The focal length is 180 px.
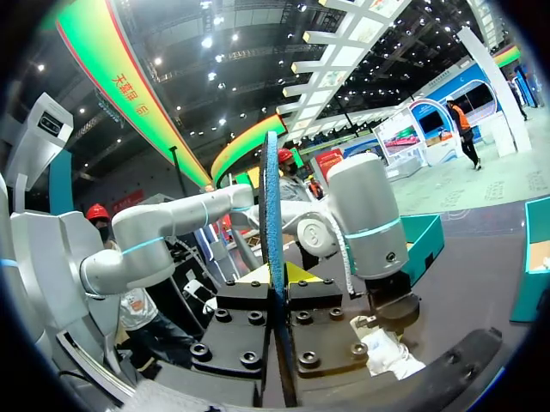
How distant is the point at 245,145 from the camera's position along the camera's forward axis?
24.464 feet

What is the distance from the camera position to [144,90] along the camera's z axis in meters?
3.506

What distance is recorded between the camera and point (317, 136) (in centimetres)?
839.8

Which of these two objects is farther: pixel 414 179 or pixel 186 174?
pixel 186 174

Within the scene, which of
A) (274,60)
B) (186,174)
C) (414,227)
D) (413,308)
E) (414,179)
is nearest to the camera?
(413,308)

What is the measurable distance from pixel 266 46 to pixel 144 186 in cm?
688.3

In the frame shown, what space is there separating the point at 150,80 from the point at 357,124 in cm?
914.8

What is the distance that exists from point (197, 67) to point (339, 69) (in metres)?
5.415

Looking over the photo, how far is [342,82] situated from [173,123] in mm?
7117

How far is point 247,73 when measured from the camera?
17.108ft

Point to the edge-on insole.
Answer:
(273, 215)

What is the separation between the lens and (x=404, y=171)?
5.197 m

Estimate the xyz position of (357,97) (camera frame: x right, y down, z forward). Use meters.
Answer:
(4.195, -5.401, 8.111)

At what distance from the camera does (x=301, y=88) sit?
21.207 ft

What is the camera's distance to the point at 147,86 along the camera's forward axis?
3.440 meters

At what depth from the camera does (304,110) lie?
776.2 cm

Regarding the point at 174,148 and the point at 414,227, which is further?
the point at 174,148

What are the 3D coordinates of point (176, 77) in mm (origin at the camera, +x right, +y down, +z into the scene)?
(-3215, -3769, 4131)
